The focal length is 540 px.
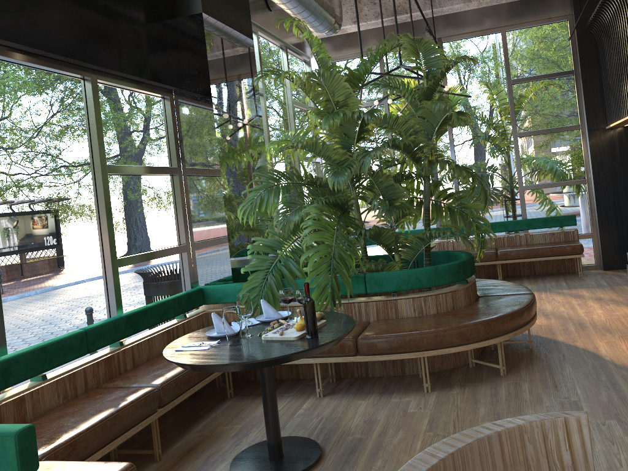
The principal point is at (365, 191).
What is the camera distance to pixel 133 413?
10.2 feet

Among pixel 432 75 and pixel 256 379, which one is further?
pixel 432 75

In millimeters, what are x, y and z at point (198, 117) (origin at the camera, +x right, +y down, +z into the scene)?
(-1510, -671, 4905)

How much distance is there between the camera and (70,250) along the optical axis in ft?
12.1

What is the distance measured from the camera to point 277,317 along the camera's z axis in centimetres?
354

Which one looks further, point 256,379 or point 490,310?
point 256,379

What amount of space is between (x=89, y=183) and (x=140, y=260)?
74 cm

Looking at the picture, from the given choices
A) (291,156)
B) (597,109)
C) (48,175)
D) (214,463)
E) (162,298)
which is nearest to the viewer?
(214,463)

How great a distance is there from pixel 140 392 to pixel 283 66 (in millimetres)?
5487

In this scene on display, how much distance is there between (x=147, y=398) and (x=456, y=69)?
22.1 feet

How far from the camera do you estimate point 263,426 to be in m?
3.71

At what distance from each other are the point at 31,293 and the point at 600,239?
7.07m

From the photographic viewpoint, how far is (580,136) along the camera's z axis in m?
8.11

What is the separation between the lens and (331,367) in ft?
14.9

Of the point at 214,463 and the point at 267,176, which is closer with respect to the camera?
the point at 214,463

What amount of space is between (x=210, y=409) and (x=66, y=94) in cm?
252

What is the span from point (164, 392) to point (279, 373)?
4.60 ft

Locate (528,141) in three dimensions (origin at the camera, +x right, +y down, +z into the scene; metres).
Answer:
(2.48, -0.77, 8.29)

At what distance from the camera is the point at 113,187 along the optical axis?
4147mm

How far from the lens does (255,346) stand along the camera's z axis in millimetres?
2916

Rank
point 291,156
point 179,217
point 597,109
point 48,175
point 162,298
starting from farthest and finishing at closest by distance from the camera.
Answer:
point 597,109, point 291,156, point 179,217, point 162,298, point 48,175

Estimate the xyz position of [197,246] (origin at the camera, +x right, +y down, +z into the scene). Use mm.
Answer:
(-1523, 492, 4935)

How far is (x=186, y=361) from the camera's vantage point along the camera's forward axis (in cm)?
277
